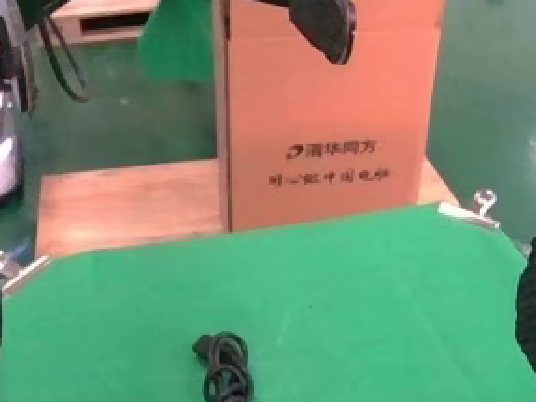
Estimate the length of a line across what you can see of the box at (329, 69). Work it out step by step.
Actual size ≈ 44.0 cm
Edge pixels: (217, 74), (436, 65)
Size in pixels = √((436 - 217)² + (74 - 65)²) = 219 px
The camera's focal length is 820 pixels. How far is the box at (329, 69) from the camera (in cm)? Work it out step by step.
Distance from the camera = focal length · actual size / size in pixels = 820 · 44.0 / 219 = 164.7 cm
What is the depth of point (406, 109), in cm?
169.8
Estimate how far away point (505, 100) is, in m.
2.465
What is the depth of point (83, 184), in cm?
248.9
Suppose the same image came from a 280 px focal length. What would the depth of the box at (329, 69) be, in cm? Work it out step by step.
Distance from the camera = focal length · actual size / size in pixels = 280 · 44.0 / 219 = 56.3 cm
